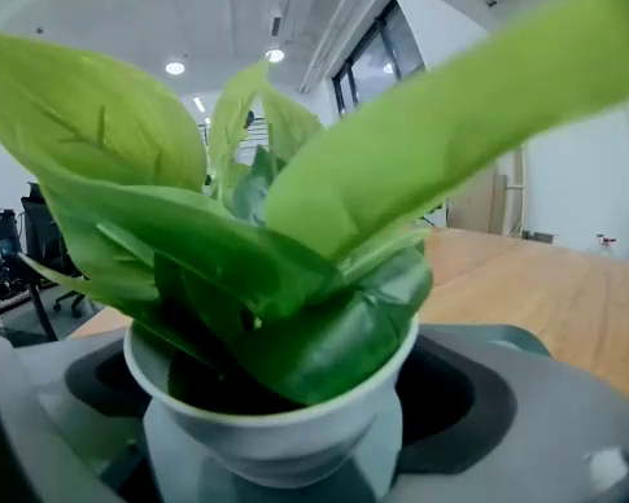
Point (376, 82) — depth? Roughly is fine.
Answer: It's about 3.5 metres away.
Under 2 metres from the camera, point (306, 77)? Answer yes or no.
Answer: no
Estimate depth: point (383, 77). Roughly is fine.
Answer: Roughly 3.3 metres from the viewpoint.
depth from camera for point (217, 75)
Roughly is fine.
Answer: That's 4.0 metres.
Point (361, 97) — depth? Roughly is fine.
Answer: 4.2 metres from the camera.
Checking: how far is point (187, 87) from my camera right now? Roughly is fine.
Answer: It's about 4.0 metres away.
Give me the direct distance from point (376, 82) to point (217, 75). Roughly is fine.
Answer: approx 4.5 metres
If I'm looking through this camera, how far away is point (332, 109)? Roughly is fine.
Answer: Close to 5.0 metres.
